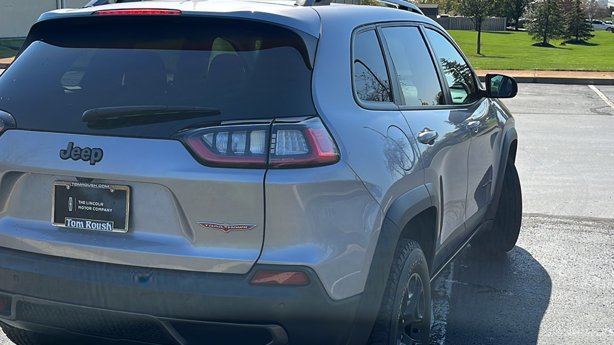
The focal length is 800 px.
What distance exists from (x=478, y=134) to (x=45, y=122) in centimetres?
261

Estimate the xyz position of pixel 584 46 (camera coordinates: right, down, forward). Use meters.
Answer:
(17.36, -7.88, 51.65)

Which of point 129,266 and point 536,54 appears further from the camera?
point 536,54

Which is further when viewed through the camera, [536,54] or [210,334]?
[536,54]

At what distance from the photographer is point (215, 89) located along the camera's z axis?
119 inches

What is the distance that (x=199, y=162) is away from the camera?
2872 millimetres

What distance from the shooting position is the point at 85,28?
3398mm

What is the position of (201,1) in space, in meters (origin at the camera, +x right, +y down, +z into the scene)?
(-0.46, -0.75, 3.54)

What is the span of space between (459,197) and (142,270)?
208cm

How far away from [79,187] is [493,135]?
3004mm

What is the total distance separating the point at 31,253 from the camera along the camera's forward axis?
3092mm

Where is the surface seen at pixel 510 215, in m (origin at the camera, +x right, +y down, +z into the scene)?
(1.49, 0.32, 5.97)

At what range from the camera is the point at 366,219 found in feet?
10.2

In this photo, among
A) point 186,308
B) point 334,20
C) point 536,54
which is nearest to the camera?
point 186,308

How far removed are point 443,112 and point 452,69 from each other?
0.72m

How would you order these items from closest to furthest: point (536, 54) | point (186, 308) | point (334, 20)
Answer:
point (186, 308) → point (334, 20) → point (536, 54)

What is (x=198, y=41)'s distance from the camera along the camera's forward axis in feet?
10.4

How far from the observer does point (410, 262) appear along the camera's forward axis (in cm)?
346

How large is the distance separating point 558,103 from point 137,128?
15581mm

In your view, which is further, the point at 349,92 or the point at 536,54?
the point at 536,54

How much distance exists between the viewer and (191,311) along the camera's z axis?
2.85 meters

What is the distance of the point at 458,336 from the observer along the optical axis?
457 centimetres

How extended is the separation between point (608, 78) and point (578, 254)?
1679cm
